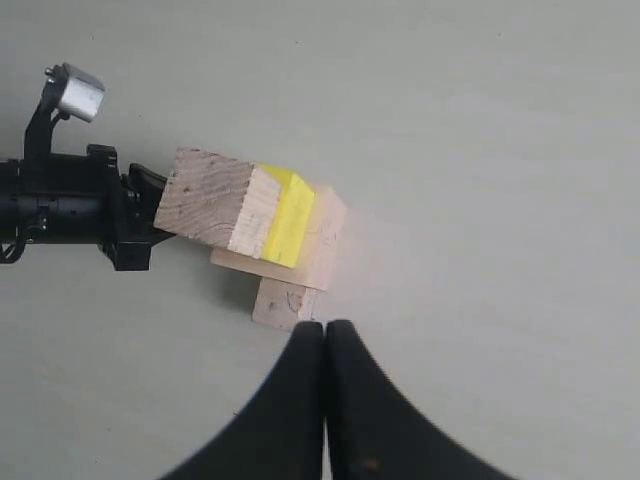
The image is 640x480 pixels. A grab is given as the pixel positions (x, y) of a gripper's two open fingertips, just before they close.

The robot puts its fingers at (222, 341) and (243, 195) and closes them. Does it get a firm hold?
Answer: No

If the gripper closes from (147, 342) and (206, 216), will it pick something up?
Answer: No

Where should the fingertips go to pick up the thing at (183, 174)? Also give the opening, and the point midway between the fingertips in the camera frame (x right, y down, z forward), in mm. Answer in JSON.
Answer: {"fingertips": [[190, 260], [248, 152]], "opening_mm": 74, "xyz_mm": [-60, -9, 300]}

